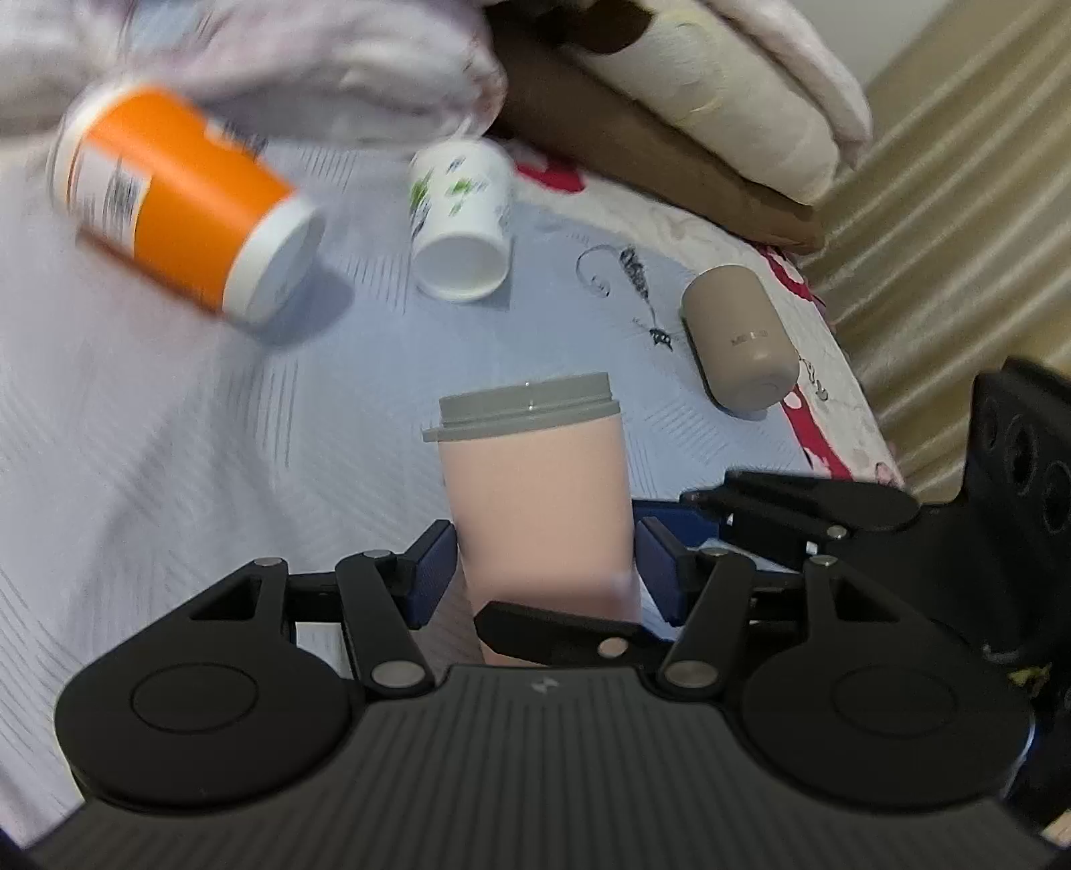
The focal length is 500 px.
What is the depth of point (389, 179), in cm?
30.8
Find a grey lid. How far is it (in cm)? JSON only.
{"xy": [529, 408], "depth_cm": 13.9}
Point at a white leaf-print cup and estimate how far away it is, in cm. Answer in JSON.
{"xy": [462, 221], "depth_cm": 24.2}
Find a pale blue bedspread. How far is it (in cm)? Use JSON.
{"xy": [168, 436], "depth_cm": 15.0}
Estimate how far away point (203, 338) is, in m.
0.179
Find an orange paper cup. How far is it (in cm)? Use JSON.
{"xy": [181, 201], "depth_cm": 14.5}
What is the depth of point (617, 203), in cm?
53.6
